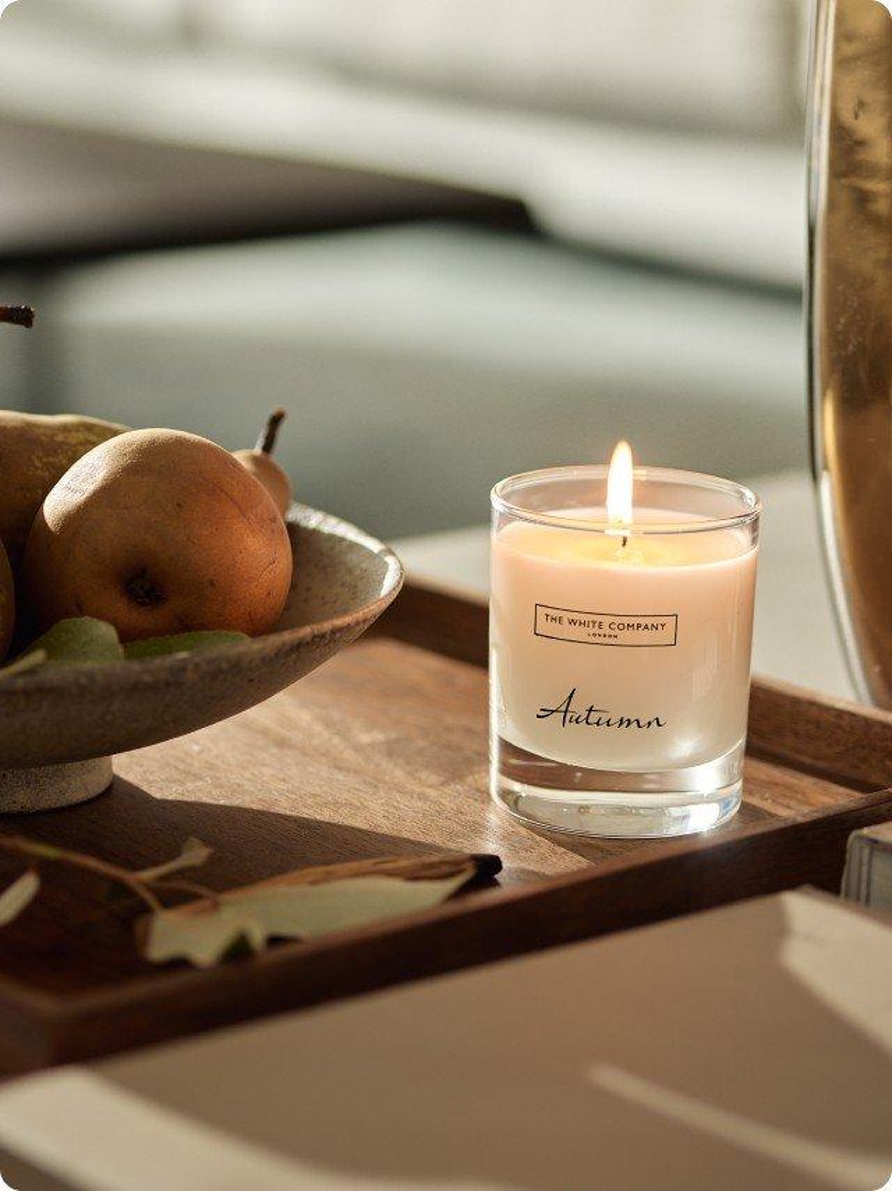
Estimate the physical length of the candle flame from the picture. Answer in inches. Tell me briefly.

Measured along its longest side, the candle flame is about 1.0 inches.

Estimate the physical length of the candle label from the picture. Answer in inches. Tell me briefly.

Measured along its longest side, the candle label is about 1.6 inches.

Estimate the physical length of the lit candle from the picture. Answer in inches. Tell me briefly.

Measured along its longest side, the lit candle is about 4.2 inches.

